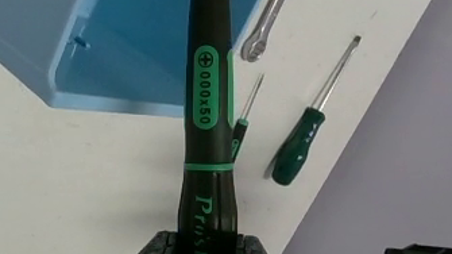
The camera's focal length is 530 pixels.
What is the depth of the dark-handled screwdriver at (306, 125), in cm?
63.3
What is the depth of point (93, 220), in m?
0.436
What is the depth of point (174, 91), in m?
0.182
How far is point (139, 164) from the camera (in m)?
0.442
